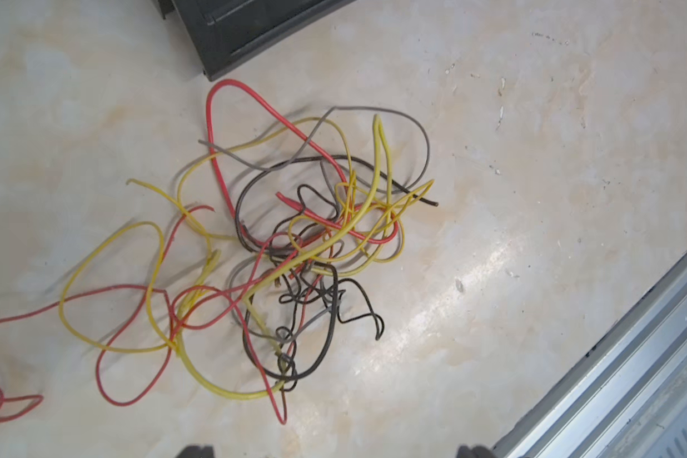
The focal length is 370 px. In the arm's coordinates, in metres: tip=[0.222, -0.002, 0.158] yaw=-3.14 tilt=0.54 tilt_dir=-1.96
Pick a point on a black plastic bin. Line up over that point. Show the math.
Black plastic bin: pixel (268, 0)
Where the gripper would land: (273, 336)
Error right in the picture ≈ -0.007 m
Error up in the picture ≈ 0.176 m
Picture right, in the arm's axes = (cos(yaw), sin(yaw)) = (cos(-3.14), sin(-3.14)) = (-1.000, -0.002)
Picture up, in the arm's axes = (-sin(yaw), cos(yaw)) = (0.002, -1.000)
Move = error right × picture right + error up × picture up = -0.007 × (-1.000, -0.002) + 0.176 × (0.002, -1.000) = (0.007, -0.176) m
Goal = tip + move = (0.222, -0.002) + (0.007, -0.176) = (0.229, -0.178) m
Distance to move = √(0.007² + (-0.176)²) = 0.176 m
Already lined up (within 0.02 m)? 0.176 ≥ 0.02, so no
